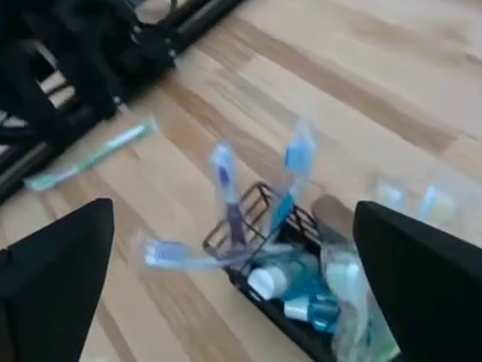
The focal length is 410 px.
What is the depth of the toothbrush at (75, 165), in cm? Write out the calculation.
Actual size ≈ 20.1 cm
Opposite edges: (29, 188), (155, 126)
Size in the image = sqrt((155 - 29)^2 + (188 - 126)^2) = 140 px
Depth = focal length * actual size / size in the image = 410 * 20.1 / 140 = 58.9 cm
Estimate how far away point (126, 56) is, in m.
0.593
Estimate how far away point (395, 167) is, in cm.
41.7
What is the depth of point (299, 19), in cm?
58.4
